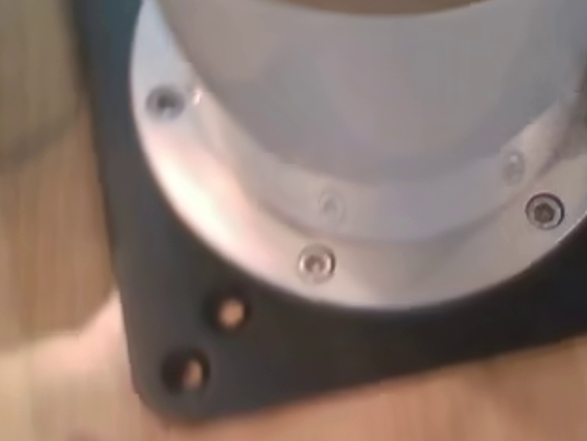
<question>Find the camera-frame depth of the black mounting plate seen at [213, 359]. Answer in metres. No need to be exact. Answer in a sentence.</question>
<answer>The distance from the camera to the black mounting plate seen at [213, 359] is 0.27 m.</answer>
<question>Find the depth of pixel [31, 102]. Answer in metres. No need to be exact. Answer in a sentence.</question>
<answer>The distance from the camera to pixel [31, 102] is 0.30 m.</answer>
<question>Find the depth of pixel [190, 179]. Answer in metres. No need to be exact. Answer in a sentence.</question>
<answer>The distance from the camera to pixel [190, 179] is 0.27 m.</answer>
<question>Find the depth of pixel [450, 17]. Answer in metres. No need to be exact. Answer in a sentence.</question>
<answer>The distance from the camera to pixel [450, 17] is 0.15 m.</answer>
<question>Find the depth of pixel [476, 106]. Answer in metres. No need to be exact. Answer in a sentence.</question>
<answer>The distance from the camera to pixel [476, 106] is 0.17 m.</answer>
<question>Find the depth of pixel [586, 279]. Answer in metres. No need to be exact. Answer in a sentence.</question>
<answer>The distance from the camera to pixel [586, 279] is 0.26 m.</answer>
